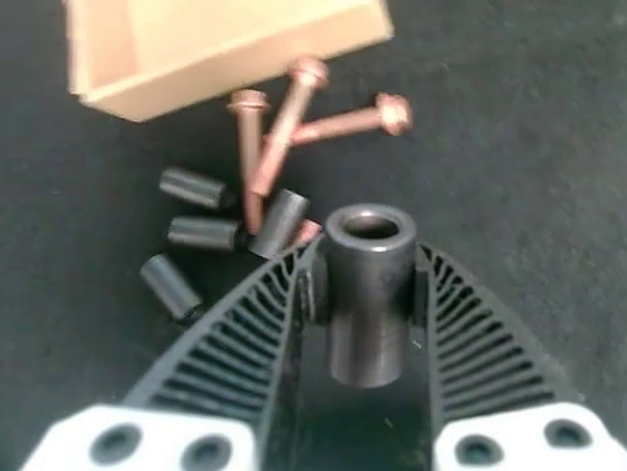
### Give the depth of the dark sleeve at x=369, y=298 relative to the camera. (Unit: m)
0.125

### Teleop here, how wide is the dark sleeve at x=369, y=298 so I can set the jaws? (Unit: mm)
19

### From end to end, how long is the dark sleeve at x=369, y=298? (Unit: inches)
1.7

